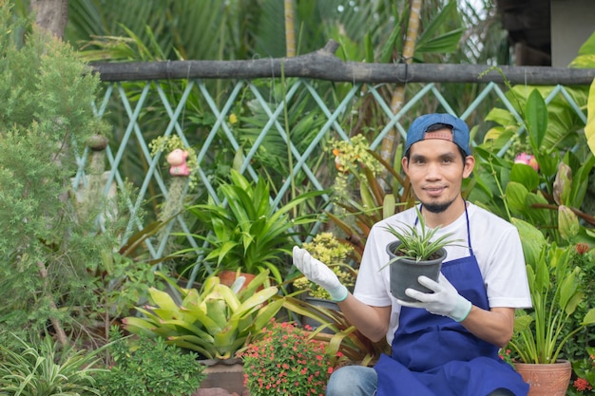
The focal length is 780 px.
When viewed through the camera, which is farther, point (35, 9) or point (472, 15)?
point (472, 15)

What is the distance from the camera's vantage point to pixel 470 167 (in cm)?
247

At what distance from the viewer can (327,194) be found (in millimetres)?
3955

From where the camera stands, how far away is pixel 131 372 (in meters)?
2.82

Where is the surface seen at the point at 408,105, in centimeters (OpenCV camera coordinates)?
(57, -47, 401)

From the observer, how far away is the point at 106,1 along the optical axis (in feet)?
20.1

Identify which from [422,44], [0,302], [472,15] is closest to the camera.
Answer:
[0,302]

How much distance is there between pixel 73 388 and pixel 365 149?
180 cm

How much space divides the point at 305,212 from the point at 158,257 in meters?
0.80

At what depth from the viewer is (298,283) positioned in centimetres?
357

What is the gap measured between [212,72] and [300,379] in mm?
1893

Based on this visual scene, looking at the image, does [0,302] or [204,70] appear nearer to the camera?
[0,302]

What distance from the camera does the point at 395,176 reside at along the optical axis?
3703mm

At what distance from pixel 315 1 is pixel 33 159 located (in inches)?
152

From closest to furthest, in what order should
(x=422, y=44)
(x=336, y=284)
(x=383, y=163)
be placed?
(x=336, y=284)
(x=383, y=163)
(x=422, y=44)

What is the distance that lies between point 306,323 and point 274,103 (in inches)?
59.6

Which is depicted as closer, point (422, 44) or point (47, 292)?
point (47, 292)

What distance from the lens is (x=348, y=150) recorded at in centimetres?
387

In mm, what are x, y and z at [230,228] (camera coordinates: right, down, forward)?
(-329, 149, 3820)

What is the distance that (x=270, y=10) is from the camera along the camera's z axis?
20.9 feet

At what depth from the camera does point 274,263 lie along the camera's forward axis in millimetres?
4020

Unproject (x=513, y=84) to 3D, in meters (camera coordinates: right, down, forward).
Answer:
(1.12, -0.59, 4.03)

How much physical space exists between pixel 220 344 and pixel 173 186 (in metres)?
1.14
